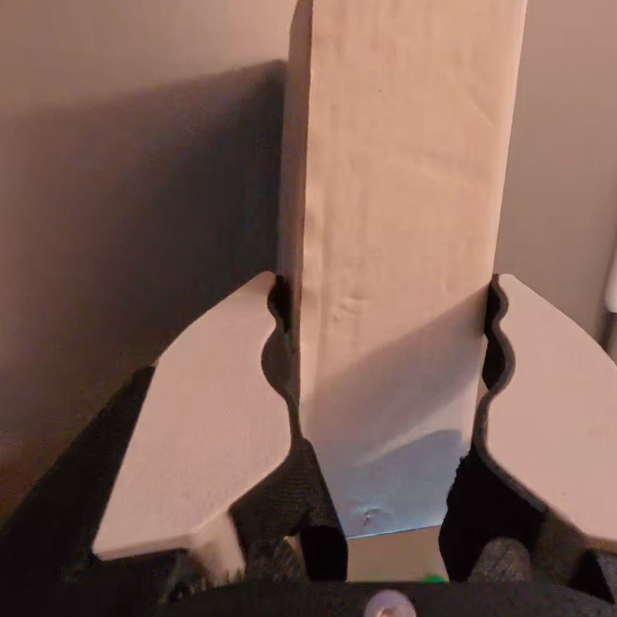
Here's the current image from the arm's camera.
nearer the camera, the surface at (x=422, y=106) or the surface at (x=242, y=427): the surface at (x=242, y=427)
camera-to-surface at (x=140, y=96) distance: 18 cm
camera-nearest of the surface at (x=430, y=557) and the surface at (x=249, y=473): the surface at (x=249, y=473)
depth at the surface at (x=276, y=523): 7 cm
